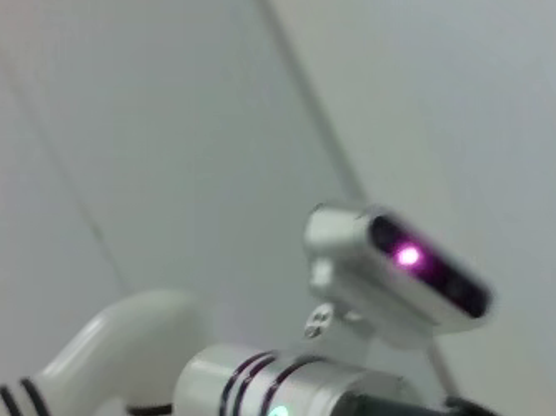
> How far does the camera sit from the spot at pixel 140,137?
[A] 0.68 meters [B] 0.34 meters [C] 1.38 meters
C
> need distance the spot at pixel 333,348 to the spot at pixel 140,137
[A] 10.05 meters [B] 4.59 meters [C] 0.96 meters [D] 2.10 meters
C
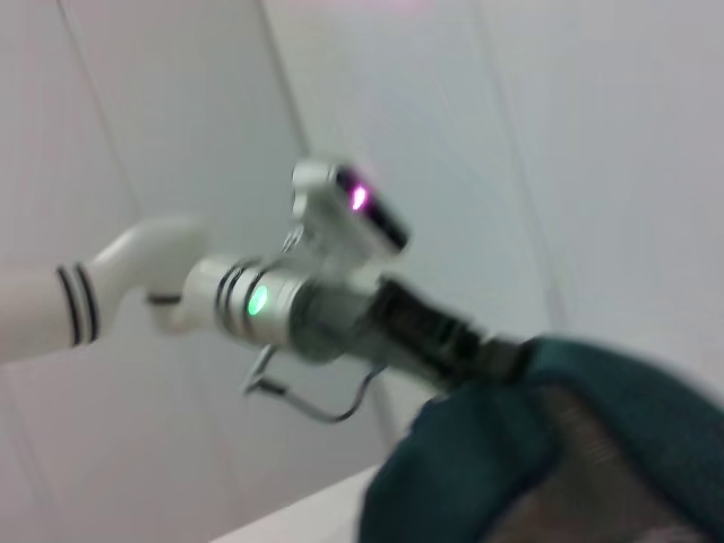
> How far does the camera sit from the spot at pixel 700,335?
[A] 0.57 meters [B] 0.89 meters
A
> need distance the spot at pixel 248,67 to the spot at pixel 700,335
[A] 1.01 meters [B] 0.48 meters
A
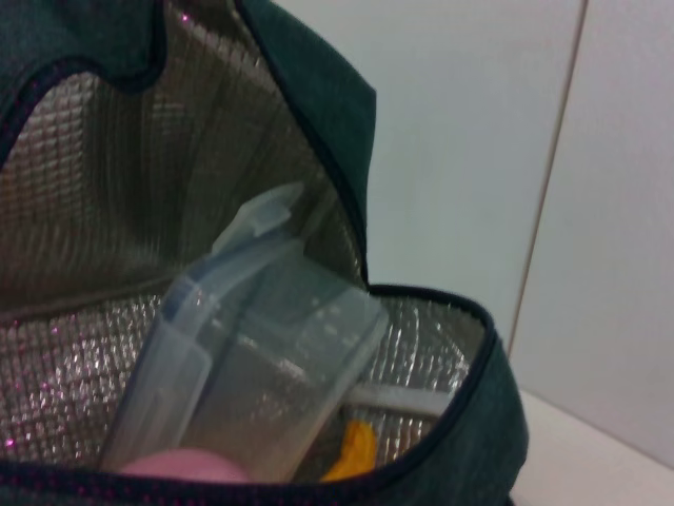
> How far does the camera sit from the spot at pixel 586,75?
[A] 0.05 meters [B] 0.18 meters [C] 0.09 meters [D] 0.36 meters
D
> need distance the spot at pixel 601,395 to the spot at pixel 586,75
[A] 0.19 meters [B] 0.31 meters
A
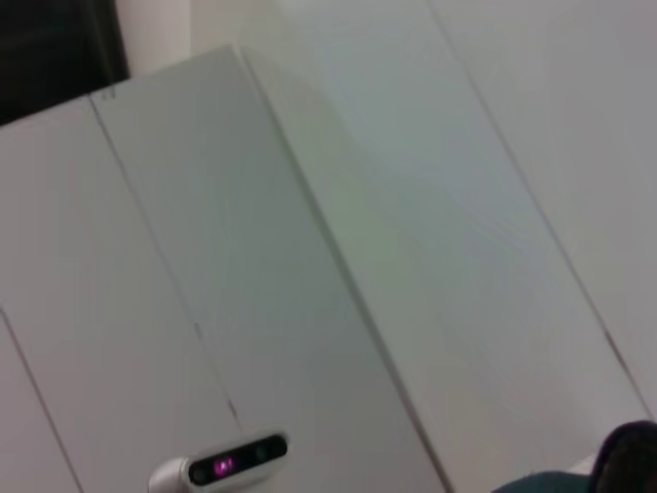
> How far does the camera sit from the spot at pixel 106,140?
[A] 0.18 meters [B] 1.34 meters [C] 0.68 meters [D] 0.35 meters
B
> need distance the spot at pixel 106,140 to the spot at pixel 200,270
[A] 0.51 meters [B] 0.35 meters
B
